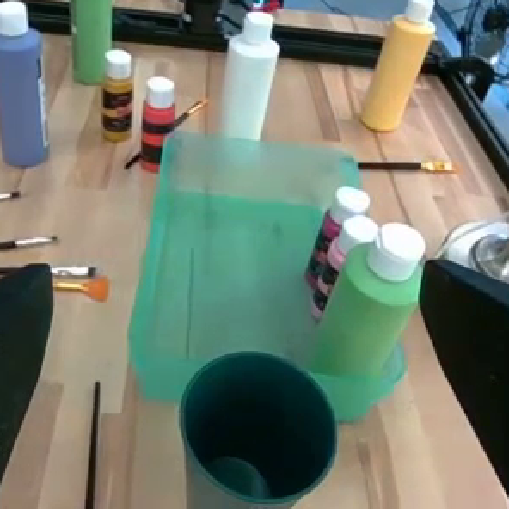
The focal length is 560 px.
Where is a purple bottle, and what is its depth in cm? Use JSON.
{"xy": [16, 64], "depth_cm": 49.6}
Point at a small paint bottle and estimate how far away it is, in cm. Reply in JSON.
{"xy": [157, 128], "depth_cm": 55.7}
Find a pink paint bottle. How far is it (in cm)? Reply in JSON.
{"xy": [351, 198], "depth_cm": 43.2}
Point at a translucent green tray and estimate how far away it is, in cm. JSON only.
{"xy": [245, 193], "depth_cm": 57.8}
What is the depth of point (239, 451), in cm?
36.2
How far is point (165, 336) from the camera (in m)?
0.443
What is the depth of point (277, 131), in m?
0.681
